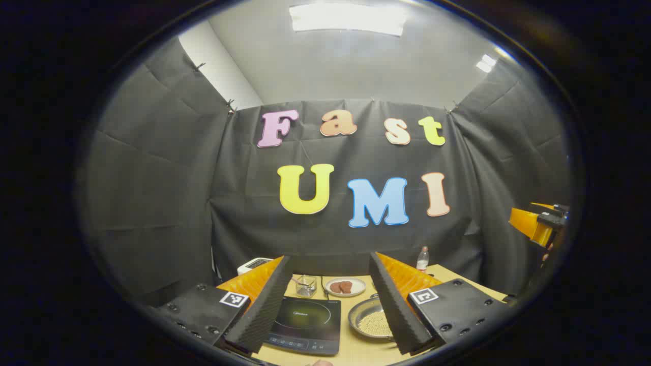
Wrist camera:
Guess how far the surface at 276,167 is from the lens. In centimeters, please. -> 103.7 cm.
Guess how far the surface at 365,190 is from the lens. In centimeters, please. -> 96.6 cm.
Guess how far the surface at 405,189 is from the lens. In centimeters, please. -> 94.4 cm.
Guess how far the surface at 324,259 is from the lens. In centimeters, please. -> 88.6 cm.
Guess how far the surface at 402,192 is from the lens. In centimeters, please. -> 94.2 cm.
